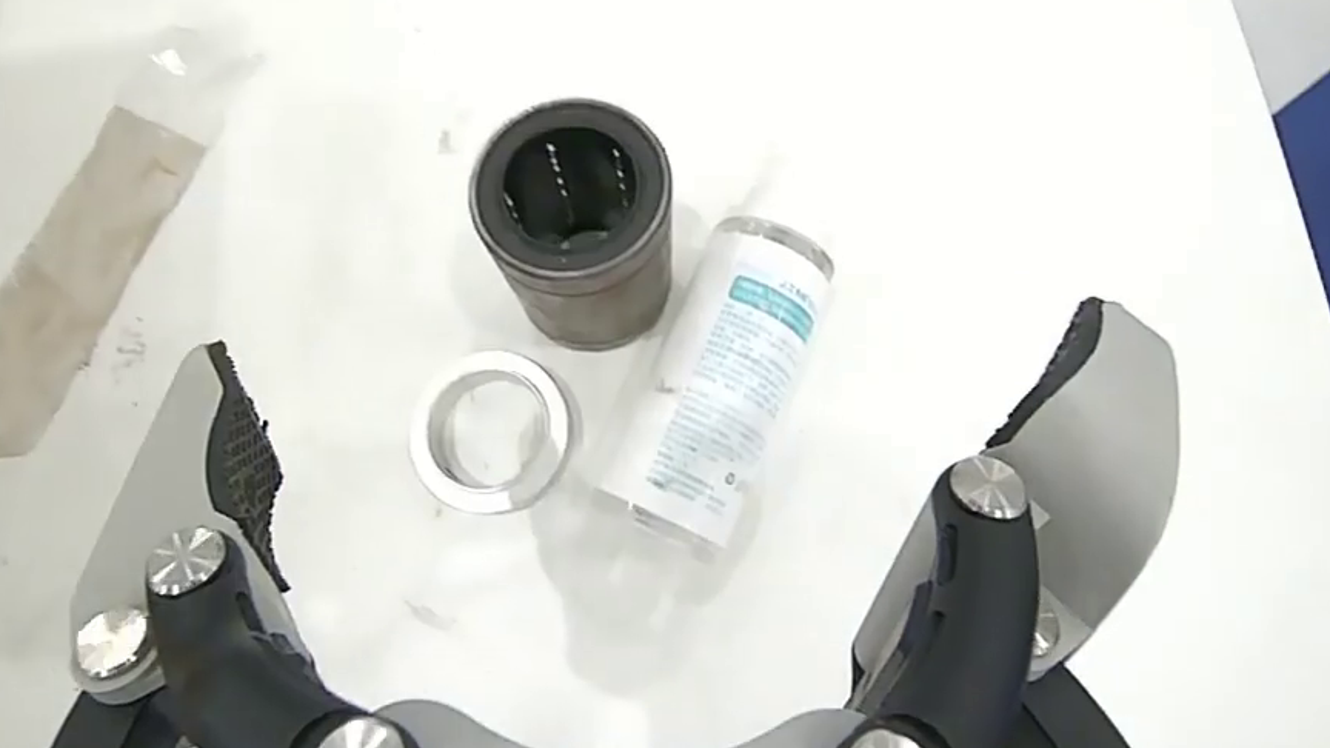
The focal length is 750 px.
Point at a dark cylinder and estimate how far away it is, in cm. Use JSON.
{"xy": [574, 182], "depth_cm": 21.3}
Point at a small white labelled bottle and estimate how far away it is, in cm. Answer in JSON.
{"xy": [684, 465], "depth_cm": 19.0}
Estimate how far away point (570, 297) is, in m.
0.192
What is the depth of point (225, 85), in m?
0.285
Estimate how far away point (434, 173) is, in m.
0.267
